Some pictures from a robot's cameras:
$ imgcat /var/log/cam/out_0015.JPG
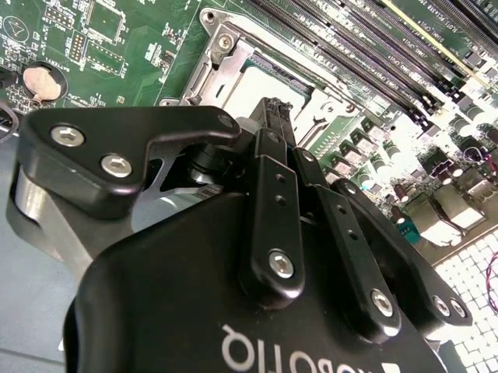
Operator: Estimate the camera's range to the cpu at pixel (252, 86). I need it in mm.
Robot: approx. 171 mm
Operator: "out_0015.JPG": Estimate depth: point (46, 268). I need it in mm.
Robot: approx. 152 mm
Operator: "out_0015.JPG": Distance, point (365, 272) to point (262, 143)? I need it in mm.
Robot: approx. 60 mm
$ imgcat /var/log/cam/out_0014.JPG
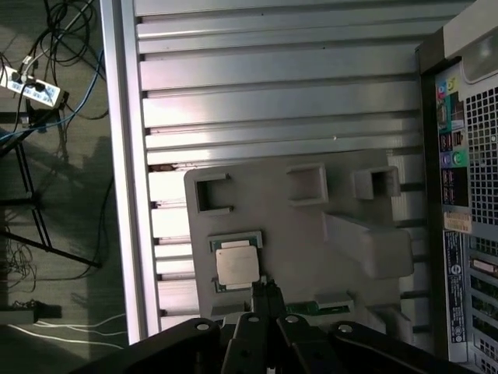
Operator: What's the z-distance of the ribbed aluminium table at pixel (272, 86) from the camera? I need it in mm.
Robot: approx. 331 mm
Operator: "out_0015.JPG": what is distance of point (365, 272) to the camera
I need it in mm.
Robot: approx. 81 mm
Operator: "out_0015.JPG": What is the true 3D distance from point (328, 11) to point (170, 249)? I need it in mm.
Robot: approx. 143 mm
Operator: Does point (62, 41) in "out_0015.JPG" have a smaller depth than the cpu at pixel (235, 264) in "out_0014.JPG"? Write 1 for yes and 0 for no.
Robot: 1
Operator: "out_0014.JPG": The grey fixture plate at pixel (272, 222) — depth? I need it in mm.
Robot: approx. 328 mm
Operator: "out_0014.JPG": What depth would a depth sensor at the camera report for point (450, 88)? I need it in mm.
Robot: approx. 289 mm
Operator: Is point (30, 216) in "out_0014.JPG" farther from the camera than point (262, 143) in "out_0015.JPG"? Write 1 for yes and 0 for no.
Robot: 1
